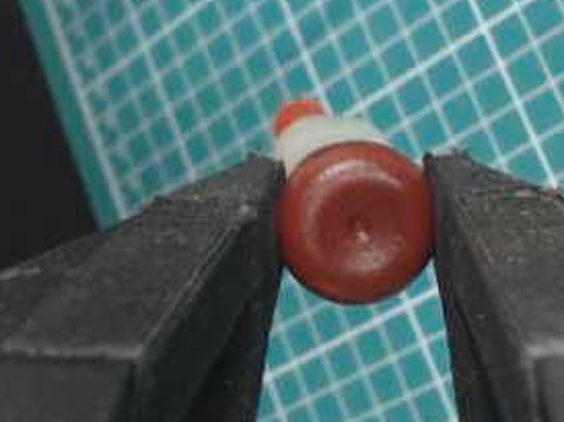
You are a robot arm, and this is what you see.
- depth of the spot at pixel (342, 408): 33.2cm
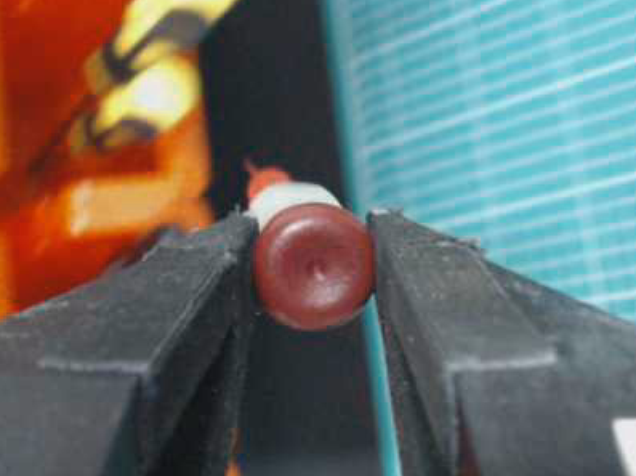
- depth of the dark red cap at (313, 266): 14.8cm
